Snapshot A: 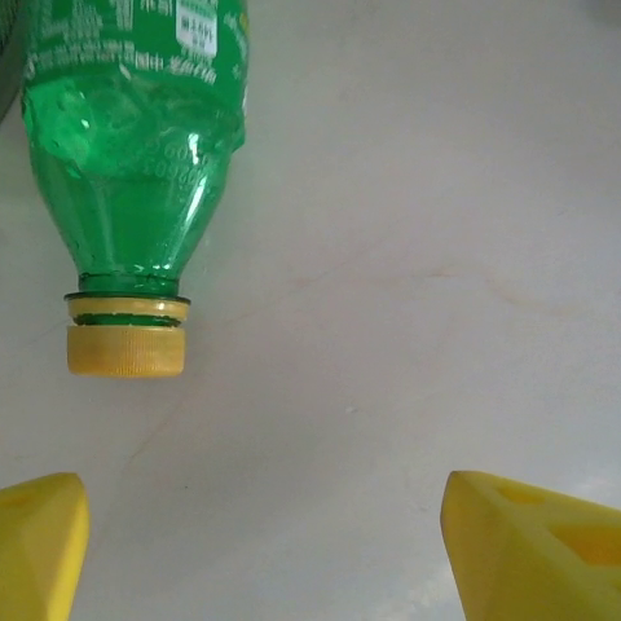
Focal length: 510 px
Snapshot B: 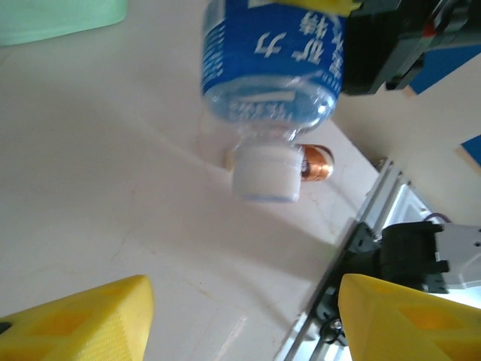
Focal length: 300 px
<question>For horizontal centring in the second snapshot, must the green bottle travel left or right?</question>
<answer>right</answer>
